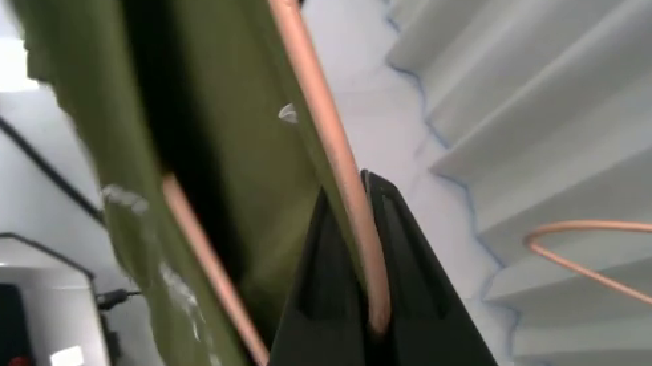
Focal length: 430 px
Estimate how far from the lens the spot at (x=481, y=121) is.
127.0 cm.
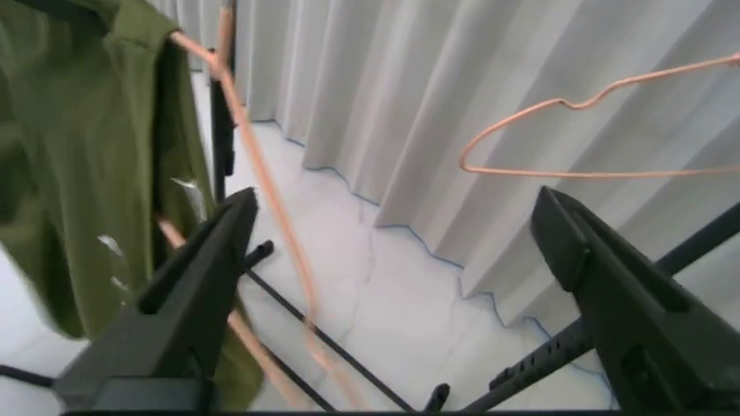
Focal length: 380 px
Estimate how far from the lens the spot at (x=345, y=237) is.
141.9 cm.
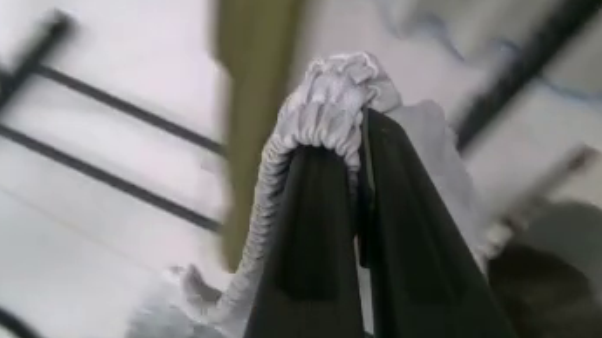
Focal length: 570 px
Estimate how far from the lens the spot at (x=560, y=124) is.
125.9 cm.
